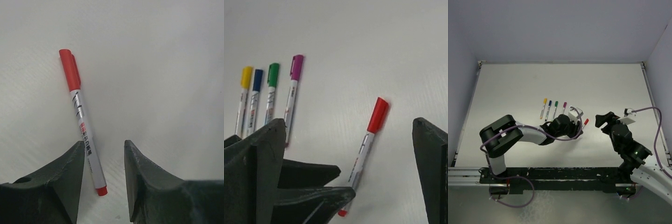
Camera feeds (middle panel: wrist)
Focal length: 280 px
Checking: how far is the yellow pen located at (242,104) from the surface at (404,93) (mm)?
Looks like 291 millimetres.

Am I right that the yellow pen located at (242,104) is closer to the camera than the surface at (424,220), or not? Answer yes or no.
no

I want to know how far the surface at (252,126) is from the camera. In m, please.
Estimated at 0.450 metres.

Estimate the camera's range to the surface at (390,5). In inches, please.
13.7 inches from the camera.

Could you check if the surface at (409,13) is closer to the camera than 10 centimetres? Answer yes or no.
no

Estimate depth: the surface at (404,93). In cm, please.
I'd estimate 31.0 centimetres.

